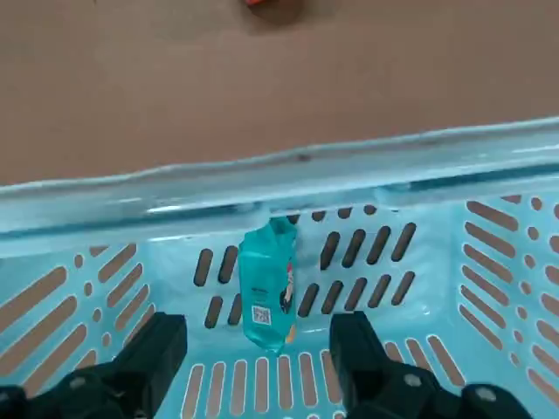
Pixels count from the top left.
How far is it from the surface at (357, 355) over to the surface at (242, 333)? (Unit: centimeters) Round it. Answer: 23 cm
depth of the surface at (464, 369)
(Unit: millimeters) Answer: 264 mm
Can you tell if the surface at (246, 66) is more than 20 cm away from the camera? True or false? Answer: true
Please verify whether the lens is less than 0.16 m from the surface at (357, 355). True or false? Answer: true
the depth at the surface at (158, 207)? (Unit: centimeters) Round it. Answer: 10 cm
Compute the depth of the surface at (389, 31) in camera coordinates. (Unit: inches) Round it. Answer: 9 in
